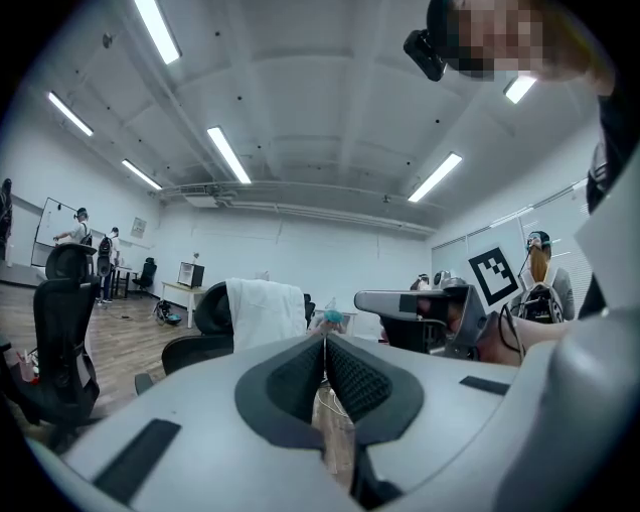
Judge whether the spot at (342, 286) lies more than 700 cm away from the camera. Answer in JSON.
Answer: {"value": false}
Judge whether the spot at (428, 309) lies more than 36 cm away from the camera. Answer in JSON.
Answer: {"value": false}
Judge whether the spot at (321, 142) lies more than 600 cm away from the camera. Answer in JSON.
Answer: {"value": false}
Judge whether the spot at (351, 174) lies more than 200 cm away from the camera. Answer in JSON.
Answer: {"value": true}
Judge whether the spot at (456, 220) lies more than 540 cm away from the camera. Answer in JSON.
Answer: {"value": false}
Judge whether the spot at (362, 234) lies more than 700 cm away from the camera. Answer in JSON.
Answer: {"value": false}
